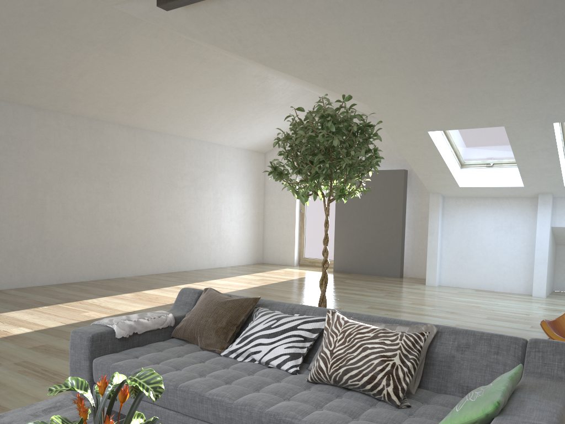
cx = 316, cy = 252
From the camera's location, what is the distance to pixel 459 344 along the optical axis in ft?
7.90

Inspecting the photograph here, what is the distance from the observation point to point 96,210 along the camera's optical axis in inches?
335

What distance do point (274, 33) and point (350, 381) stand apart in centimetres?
474

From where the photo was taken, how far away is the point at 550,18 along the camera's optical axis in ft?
15.1

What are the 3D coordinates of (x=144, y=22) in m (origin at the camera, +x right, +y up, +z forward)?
(-2.24, 3.00, 6.38)

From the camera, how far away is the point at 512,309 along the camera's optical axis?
6.87 meters

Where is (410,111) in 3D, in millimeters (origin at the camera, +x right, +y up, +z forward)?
(1279, 1908, 6637)

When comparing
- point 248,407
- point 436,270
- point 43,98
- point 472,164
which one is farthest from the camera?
point 436,270

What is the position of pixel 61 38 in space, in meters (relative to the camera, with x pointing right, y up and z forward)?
(-3.24, 2.72, 6.22)

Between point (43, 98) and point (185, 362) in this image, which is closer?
point (185, 362)

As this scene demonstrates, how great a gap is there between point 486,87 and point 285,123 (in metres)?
5.81

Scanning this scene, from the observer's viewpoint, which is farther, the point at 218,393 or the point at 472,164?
the point at 472,164

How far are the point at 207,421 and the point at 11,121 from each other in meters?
6.96

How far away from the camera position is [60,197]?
7.95m

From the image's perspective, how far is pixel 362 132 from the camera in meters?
3.33

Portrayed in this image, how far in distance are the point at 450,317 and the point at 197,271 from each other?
5.89 metres

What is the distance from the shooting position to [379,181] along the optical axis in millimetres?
10346

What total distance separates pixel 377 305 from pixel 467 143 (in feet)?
10.1

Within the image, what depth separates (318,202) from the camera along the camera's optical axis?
11.8 meters

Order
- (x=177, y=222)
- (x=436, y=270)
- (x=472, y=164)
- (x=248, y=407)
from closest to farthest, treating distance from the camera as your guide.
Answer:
1. (x=248, y=407)
2. (x=472, y=164)
3. (x=436, y=270)
4. (x=177, y=222)

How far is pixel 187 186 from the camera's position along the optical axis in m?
10.2

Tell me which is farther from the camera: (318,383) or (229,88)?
(229,88)

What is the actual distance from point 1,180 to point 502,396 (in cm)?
774
